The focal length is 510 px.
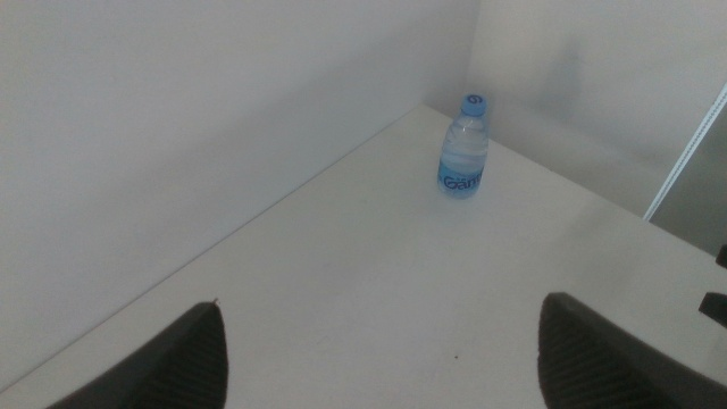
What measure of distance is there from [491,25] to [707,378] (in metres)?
0.924

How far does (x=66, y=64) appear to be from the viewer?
1.438 ft

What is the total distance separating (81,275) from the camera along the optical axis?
569 mm

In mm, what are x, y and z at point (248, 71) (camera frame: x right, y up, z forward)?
(-134, 155, 595)

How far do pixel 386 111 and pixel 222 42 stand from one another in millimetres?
374

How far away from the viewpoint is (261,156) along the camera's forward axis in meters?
0.692

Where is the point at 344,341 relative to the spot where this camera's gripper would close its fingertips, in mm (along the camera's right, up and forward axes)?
(-28, -134, 506)

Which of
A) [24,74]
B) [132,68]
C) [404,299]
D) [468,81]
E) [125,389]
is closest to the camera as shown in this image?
[125,389]

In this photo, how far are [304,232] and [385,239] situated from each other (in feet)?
0.387

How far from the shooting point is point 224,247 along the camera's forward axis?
73.2 cm

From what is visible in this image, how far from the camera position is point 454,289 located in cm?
66.9

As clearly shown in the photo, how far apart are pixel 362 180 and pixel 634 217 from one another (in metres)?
0.403

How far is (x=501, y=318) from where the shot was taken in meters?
0.635

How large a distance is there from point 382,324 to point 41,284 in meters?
0.377

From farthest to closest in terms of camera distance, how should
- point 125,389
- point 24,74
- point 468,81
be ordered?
point 468,81
point 24,74
point 125,389

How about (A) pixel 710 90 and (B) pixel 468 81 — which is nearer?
(A) pixel 710 90

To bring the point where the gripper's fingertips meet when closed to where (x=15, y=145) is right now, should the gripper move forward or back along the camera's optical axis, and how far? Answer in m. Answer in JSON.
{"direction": "forward", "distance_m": 0.322}

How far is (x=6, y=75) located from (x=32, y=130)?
55 millimetres

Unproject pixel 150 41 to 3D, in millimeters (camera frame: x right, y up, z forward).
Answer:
(-200, 154, 485)

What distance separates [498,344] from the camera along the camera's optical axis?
24.10 inches

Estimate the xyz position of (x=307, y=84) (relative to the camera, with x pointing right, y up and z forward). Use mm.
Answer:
(-76, 160, 684)

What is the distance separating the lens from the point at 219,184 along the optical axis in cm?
65.9

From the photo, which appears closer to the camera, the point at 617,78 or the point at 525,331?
the point at 525,331

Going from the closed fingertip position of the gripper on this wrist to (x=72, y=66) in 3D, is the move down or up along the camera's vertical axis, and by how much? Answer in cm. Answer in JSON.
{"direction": "up", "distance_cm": 15.0}

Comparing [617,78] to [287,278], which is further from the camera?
[617,78]

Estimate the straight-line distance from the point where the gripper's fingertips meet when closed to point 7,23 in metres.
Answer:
0.419

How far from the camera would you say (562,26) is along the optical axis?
828 millimetres
